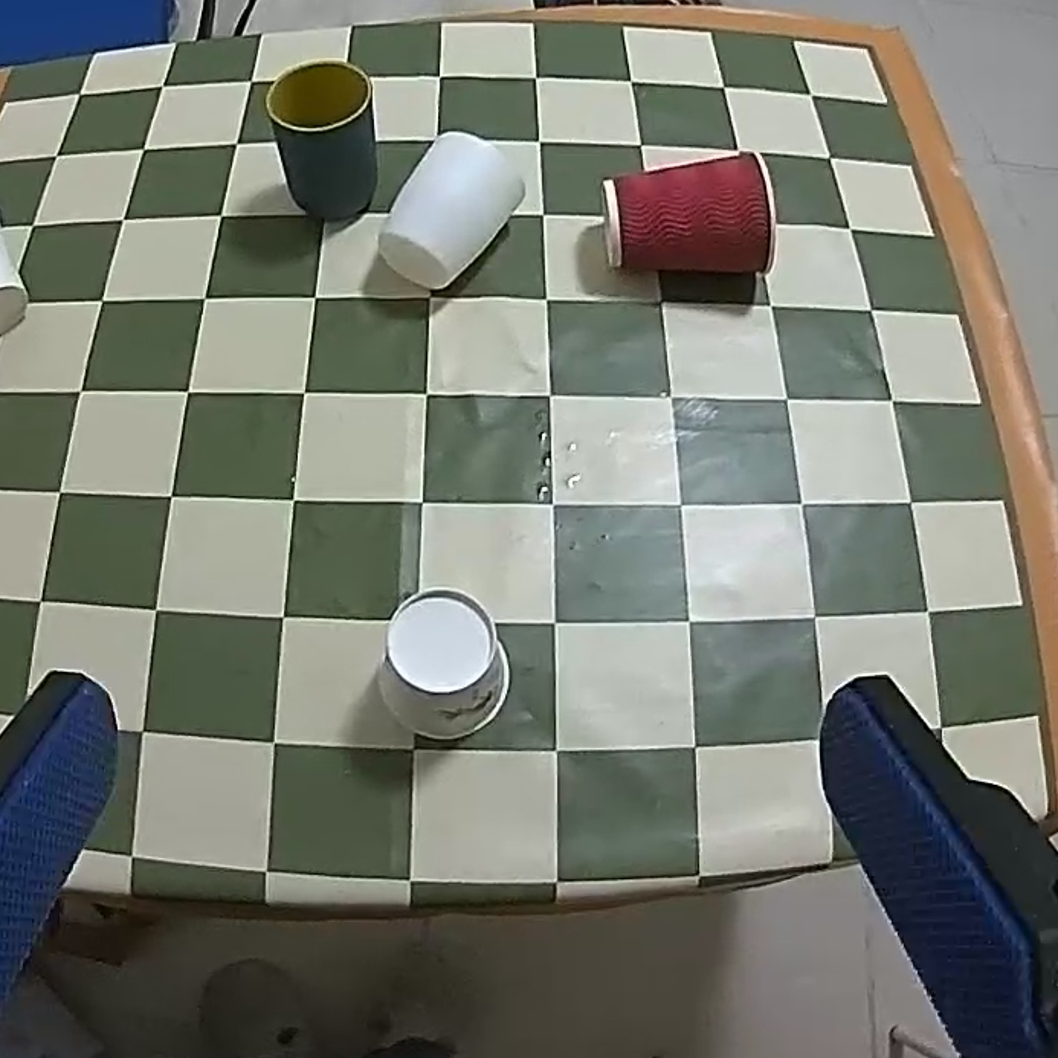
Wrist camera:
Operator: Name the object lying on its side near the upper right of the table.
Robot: A red ribbed cup
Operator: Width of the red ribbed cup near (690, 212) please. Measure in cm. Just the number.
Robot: 7.9
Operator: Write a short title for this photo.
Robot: Scattered Cups on a Checkered Table
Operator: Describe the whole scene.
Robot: Several cups are scattered across a table with a green and cream checkered covering, some upright, some upside down and some on their sides. A few water droplets sit near the middle of the table. Two blue and black gripper fingers reach in from the lower left and right.
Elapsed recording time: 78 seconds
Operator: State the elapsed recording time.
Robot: The elapsed recording time is 78 seconds.
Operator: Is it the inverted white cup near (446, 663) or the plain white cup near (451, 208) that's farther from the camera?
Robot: plain white cup
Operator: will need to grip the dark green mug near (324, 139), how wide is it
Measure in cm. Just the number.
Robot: 7.0
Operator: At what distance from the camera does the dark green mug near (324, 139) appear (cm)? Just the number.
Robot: 61.5
